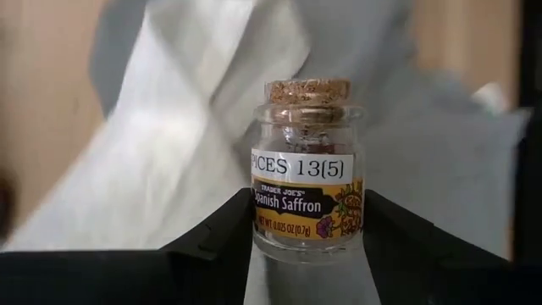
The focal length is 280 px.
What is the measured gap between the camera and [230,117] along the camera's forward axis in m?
0.146

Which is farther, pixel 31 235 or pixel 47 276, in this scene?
pixel 31 235

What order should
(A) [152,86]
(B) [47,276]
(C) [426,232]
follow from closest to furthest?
(B) [47,276] → (C) [426,232] → (A) [152,86]

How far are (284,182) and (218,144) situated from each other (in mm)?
66

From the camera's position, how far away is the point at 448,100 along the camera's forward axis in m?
0.183

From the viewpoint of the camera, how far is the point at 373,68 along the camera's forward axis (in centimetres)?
16.2

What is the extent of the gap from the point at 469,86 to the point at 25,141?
289 millimetres

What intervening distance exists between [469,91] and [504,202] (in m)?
0.084

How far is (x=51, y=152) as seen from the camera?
0.154 meters

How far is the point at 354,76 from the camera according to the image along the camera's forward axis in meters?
0.157

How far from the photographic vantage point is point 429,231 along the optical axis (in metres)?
0.069

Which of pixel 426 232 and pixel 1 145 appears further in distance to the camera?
pixel 1 145

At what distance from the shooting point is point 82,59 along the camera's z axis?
160mm

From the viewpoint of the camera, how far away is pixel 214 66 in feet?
0.448

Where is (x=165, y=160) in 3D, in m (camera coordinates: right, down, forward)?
(-0.056, 0.003, 0.142)

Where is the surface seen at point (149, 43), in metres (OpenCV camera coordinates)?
(-0.060, -0.054, 0.132)

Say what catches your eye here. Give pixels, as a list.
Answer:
- small glass saffron jar (306,183)

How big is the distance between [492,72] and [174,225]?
0.246 m
